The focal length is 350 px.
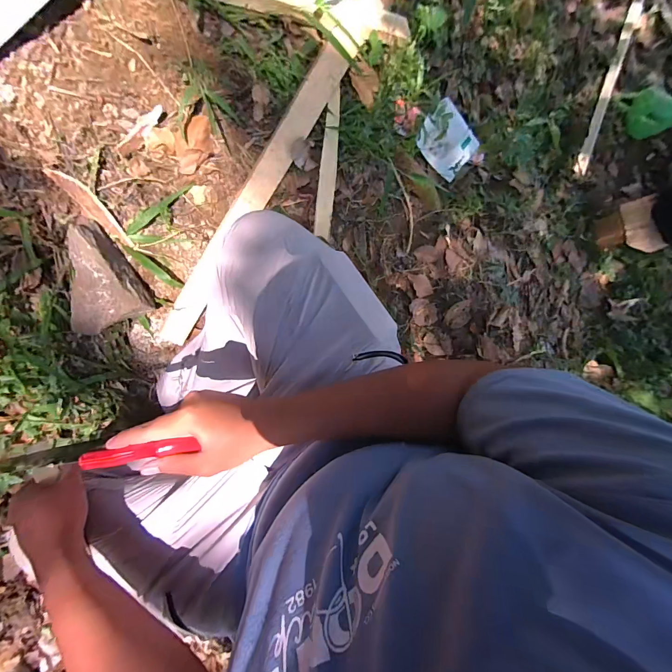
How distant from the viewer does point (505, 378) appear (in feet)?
1.12

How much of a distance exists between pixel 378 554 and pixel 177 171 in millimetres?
668

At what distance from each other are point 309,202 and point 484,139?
729 mm

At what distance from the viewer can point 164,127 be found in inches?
23.75

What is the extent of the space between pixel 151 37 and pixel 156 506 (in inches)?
28.32

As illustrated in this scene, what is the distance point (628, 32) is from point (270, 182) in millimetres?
1706

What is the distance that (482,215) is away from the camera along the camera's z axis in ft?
3.63

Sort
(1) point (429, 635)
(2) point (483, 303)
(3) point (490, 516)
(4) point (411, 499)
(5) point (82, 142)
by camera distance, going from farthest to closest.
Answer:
(2) point (483, 303), (5) point (82, 142), (4) point (411, 499), (3) point (490, 516), (1) point (429, 635)

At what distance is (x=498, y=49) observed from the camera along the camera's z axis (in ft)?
3.74

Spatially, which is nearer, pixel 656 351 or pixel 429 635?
pixel 429 635

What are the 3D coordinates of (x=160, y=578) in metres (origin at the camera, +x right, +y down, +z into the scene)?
(-0.237, 0.327, 0.472)

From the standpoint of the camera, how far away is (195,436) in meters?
0.36

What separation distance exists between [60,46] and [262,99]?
302mm

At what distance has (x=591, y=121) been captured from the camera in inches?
52.60

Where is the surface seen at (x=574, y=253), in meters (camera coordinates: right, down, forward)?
(0.892, -0.310, 1.311)

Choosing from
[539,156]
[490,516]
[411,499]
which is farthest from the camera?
[539,156]

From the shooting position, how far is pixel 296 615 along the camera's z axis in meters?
0.26

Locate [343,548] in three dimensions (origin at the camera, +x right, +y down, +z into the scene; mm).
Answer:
(6, 170, 281)

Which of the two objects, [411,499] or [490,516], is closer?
[490,516]

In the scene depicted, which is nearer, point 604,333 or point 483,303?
point 483,303

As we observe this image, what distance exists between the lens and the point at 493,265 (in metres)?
1.06

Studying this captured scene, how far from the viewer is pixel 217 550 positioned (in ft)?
1.53

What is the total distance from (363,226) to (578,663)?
30.58 inches
